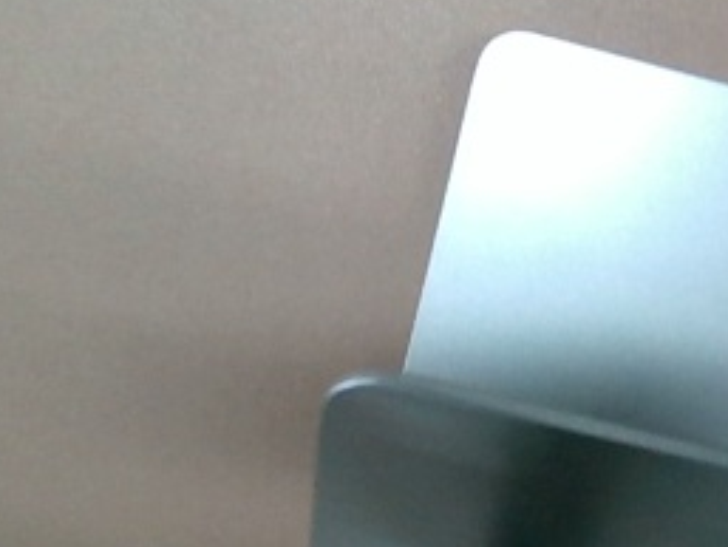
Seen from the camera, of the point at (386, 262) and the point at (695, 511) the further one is the point at (386, 262).
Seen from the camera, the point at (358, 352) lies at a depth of 10.7 in.
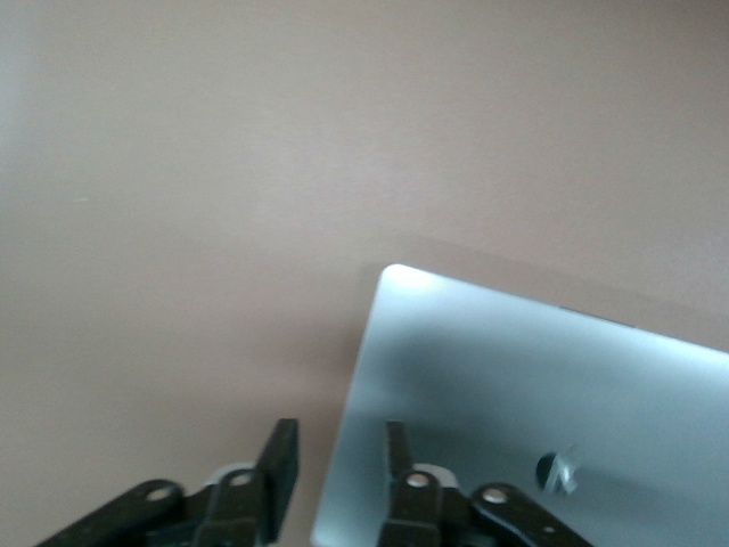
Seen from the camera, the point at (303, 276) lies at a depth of 12.4 in.
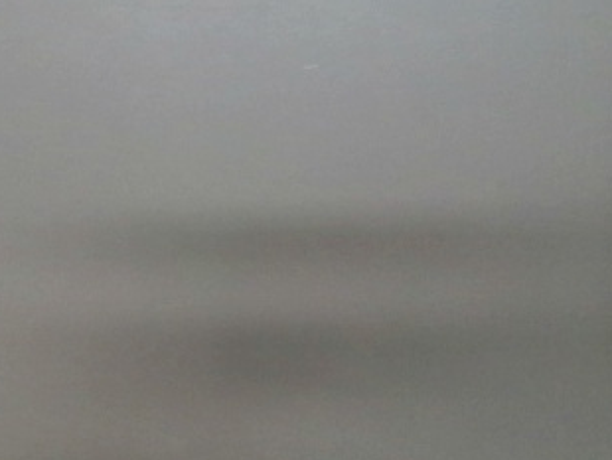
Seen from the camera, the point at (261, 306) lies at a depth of 20.7 in.
